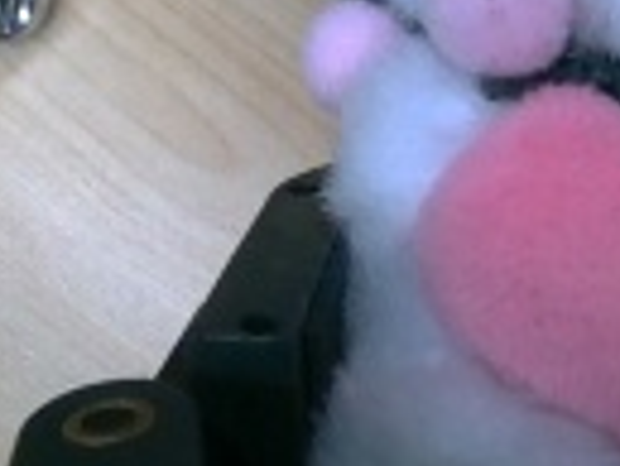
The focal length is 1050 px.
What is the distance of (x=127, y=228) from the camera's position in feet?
0.635

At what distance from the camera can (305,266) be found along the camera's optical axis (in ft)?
0.285

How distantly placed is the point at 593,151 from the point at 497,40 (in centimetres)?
1.1

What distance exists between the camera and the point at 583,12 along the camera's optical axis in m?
0.078

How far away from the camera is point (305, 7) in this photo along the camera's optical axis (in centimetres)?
18.5

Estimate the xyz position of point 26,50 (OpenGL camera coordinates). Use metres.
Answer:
(-0.050, 0.033, -0.201)

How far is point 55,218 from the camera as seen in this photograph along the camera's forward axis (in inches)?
7.79

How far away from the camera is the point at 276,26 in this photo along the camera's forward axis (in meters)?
0.186

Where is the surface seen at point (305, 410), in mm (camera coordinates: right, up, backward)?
(0, -13, -78)

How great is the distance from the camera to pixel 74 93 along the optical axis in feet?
0.648

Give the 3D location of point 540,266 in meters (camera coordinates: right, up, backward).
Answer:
(0.017, -0.002, -0.073)

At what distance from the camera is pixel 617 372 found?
0.237ft

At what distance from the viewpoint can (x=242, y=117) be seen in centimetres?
18.8
